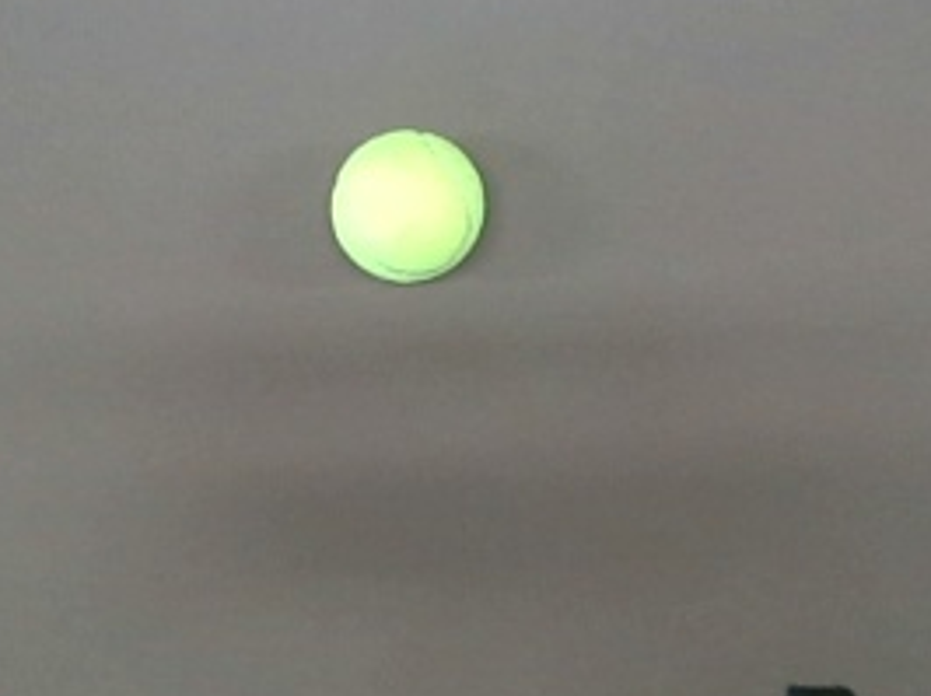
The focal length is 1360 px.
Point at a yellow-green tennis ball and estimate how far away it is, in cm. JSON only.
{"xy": [411, 190], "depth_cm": 56.8}
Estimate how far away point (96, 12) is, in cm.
60.7
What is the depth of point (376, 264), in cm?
58.3
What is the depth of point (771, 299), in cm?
62.6
